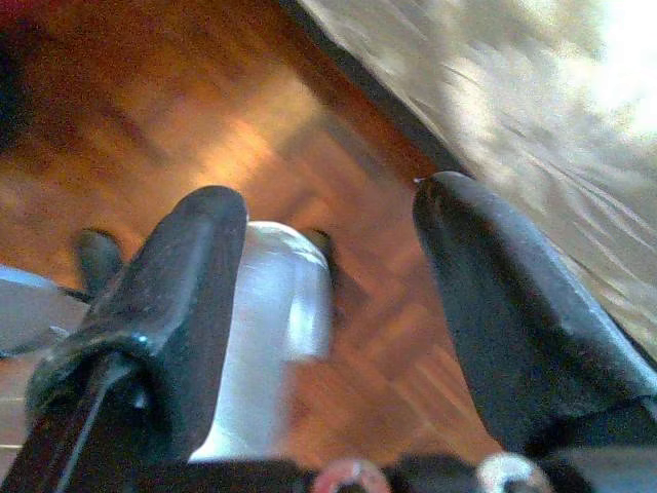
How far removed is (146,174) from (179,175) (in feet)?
0.172

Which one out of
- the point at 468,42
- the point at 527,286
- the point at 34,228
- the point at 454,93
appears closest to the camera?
the point at 527,286

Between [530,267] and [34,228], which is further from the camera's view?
[34,228]

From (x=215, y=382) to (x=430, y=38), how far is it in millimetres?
331

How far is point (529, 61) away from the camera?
0.922 feet

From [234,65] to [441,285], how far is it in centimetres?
64.8

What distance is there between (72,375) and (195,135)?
2.125 ft

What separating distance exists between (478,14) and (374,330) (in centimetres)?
52.7

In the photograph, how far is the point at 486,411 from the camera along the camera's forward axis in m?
0.072

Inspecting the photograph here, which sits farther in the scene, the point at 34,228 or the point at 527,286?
the point at 34,228

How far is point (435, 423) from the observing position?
0.727 meters

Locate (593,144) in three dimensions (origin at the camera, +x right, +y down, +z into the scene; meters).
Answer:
(0.197, -0.073, 0.296)

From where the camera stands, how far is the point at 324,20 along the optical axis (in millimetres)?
433

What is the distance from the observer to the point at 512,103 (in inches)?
12.56

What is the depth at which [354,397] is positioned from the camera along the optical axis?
0.716 m

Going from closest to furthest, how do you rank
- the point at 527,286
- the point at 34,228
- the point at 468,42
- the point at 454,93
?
the point at 527,286, the point at 468,42, the point at 454,93, the point at 34,228

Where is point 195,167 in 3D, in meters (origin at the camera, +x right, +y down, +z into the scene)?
(-0.208, -0.122, 0.657)

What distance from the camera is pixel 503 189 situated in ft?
1.360

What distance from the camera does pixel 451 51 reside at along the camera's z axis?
319 mm

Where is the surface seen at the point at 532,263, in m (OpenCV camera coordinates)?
(0.032, 0.003, 0.063)

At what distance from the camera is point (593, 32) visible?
10.01 inches

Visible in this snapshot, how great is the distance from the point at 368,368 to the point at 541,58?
22.09 inches

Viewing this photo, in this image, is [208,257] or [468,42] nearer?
[208,257]
